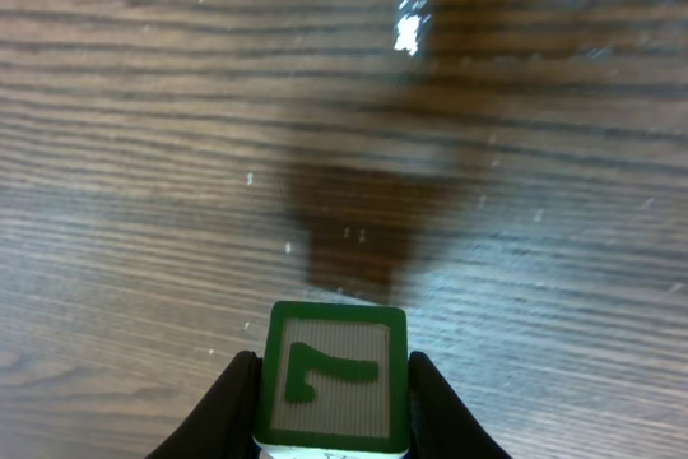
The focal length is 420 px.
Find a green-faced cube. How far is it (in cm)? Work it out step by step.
Pixel: (333, 402)
Endpoints: (261, 380), (407, 380)
Size in the image = 407 - 261 = 146 px
Physical size ≈ 2.8 cm
Depth = focal length · physical size / size in the image = 420 · 2.8 / 146 = 8.1 cm
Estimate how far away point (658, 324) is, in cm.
10.0
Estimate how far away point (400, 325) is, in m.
0.084
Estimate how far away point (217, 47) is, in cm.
9.7
